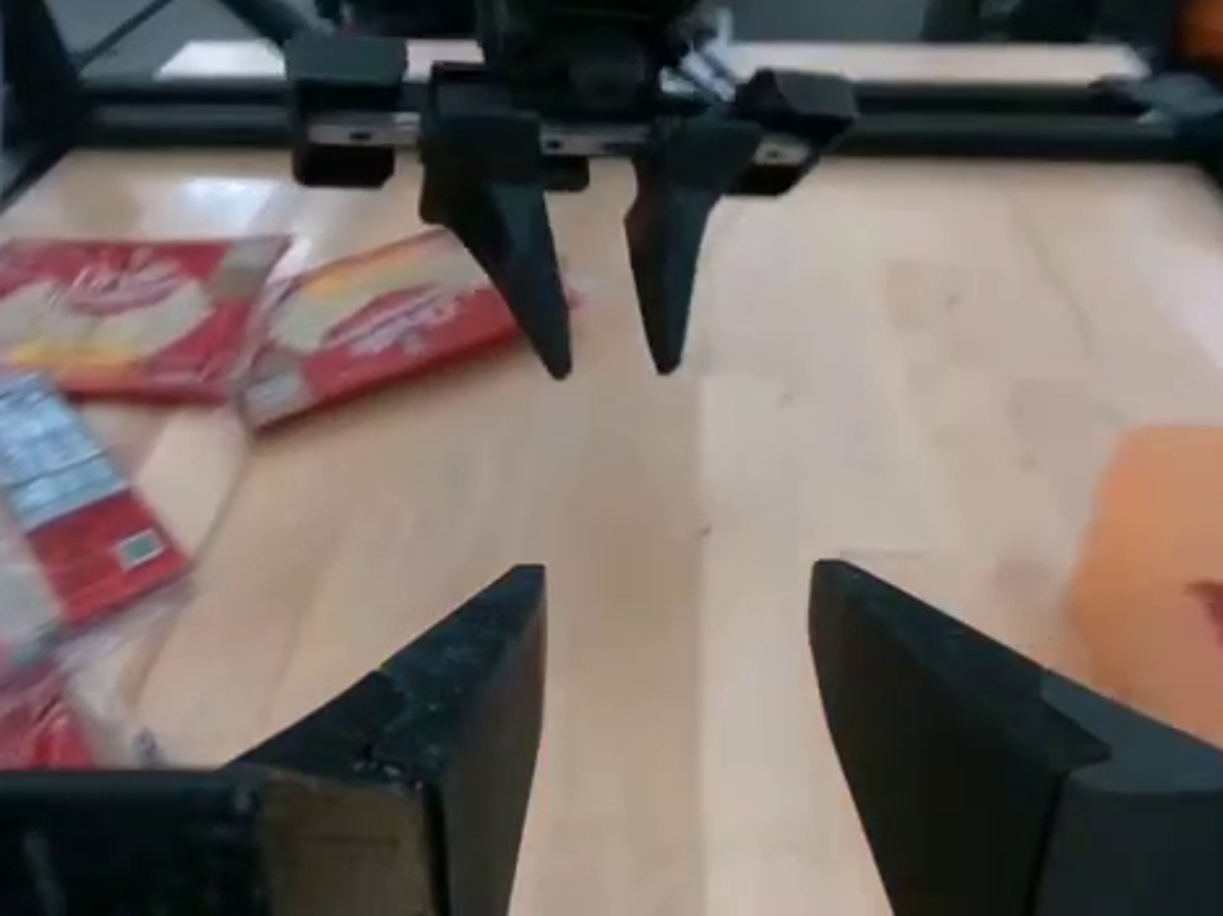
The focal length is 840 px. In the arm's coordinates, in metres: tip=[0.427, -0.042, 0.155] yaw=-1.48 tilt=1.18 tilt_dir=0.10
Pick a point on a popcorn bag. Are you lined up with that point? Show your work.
Popcorn bag: at (123, 317)
Going straight down, the gripper lands: below the picture
Error right in the picture ≈ -0.243 m
Error up in the picture ≈ 0.271 m
Picture right, in the arm's axes = (cos(yaw), sin(yaw)) = (cos(-1.48), sin(-1.48)) = (0.091, -0.996)
Picture up, in the arm's axes = (-sin(yaw), cos(yaw)) = (0.996, 0.091)
Move = error right × picture right + error up × picture up = -0.243 × (0.091, -0.996) + 0.271 × (0.996, 0.091) = (0.248, 0.267) m
New position = tip + move = (0.427, -0.042) + (0.248, 0.267) = (0.675, 0.225) m
Length of the move = √(0.248² + 0.267²) = 0.364 m
Lined up (within 0.02 m)? 0.364 ≥ 0.02, so no
